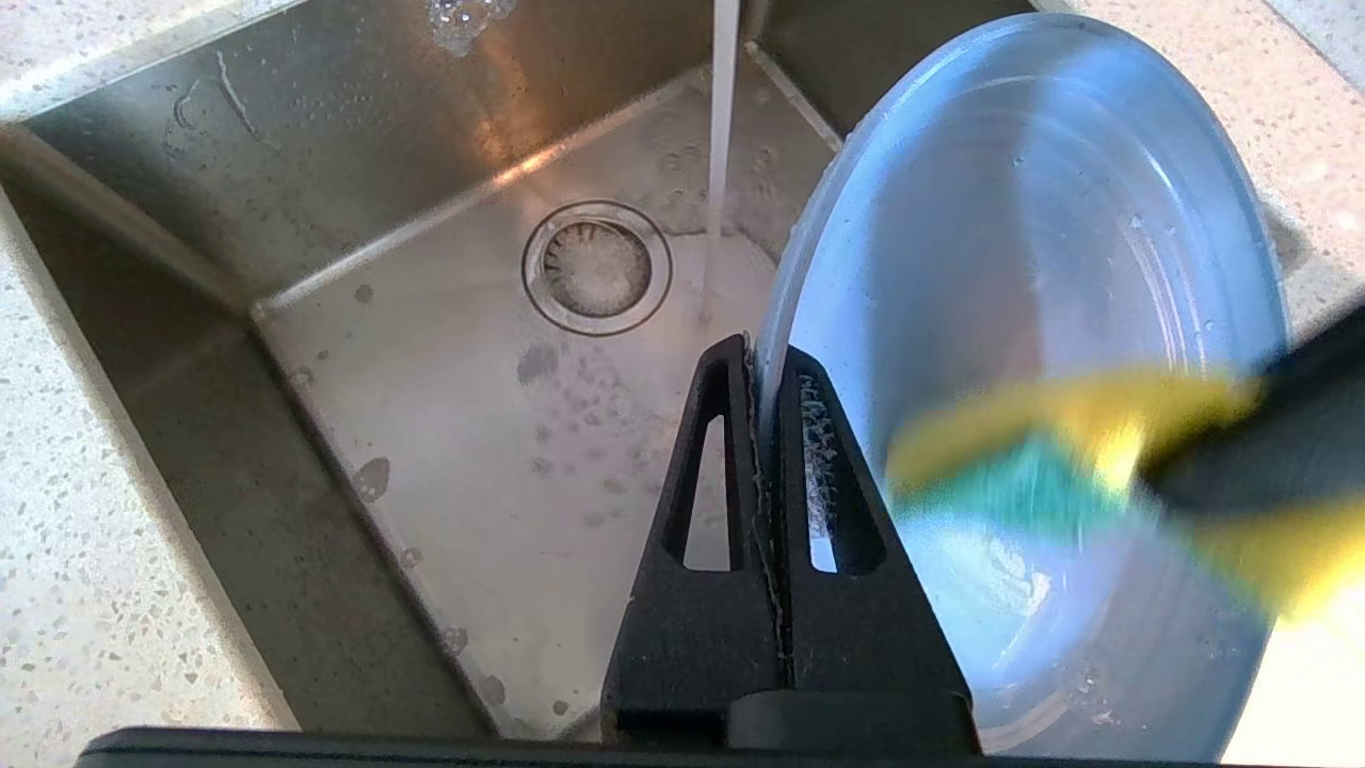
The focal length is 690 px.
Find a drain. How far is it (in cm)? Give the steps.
Pixel: (594, 265)
Endpoints: (523, 268), (671, 268)
Apparent span = 671 − 523 = 148 px
Physical span ≈ 11.6 cm
Depth = focal length × physical span / apparent span = 690 × 11.6 / 148 = 54.1 cm
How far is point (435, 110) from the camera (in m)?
0.462
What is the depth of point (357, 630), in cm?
35.5
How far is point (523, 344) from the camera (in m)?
0.523
